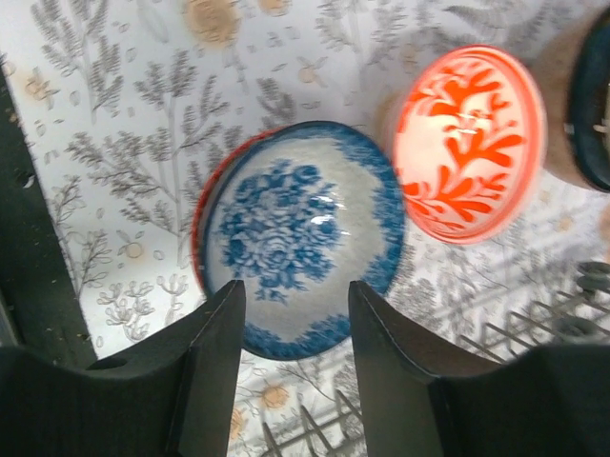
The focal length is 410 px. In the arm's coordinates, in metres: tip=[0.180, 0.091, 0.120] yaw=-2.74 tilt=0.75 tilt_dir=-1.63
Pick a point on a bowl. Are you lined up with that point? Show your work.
Bowl: pixel (467, 151)
Spot straight below the gripper: (242, 236)
Error right in the image ≈ 0.165 m
Error up in the image ≈ 0.045 m
Image right, in the arm's axes = (cos(yaw), sin(yaw)) = (cos(-2.74), sin(-2.74)) = (-0.920, -0.391)
Image up, in the arm's axes = (-sin(yaw), cos(yaw)) = (0.391, -0.920)
Move = error right * image right + error up * image up = 0.165 * (-0.920, -0.391) + 0.045 * (0.391, -0.920) = (-0.134, -0.106) m
Target = tip + move = (0.180, 0.091) + (-0.134, -0.106) = (0.046, -0.015) m
Distance to move = sqrt((-0.134)^2 + (-0.106)^2) = 0.171 m
Lined up (within 0.02 m)? 0.171 >= 0.02, so no
